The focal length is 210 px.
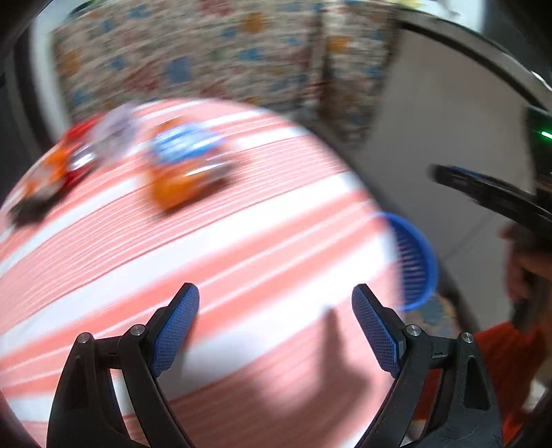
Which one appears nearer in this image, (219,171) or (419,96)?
(219,171)

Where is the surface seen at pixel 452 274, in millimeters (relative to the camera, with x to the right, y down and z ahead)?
(643, 168, 555)

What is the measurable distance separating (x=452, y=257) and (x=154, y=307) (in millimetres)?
824

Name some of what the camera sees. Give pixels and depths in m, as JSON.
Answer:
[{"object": "striped table", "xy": [242, 248], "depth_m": 0.169}]

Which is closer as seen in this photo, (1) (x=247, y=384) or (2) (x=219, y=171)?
(1) (x=247, y=384)

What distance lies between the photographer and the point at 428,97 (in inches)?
16.46

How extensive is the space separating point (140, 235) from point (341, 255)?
174mm

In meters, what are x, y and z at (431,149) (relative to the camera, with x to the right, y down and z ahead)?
(0.487, -0.241, 0.496)

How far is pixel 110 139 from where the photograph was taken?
18.4cm

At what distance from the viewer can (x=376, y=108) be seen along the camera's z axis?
0.615m

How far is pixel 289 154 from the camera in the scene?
25.0 cm

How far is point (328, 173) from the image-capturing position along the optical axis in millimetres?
238

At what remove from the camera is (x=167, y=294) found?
0.452 feet

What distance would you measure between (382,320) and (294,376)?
78 millimetres

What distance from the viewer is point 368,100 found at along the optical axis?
593mm

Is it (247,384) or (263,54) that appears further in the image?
(263,54)

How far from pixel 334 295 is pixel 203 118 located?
307mm

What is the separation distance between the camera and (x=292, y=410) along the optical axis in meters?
0.102
